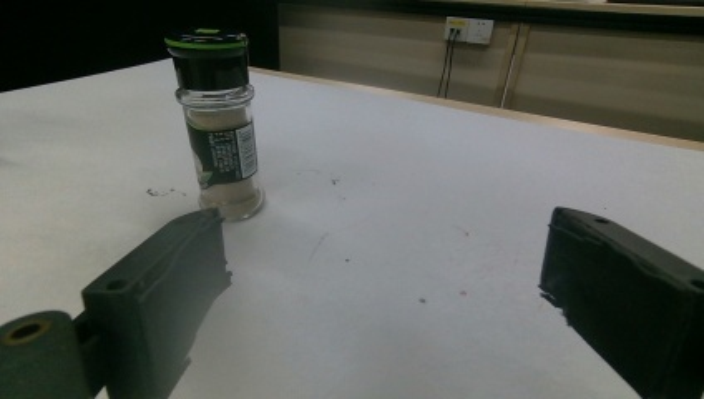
- camera range to the spot at (85, 265): 191 mm
- lens-to-spot at (530, 83) distance: 1379 mm
- Distance (the spot at (469, 24), the spice jar at pixel (218, 125)): 1397 mm
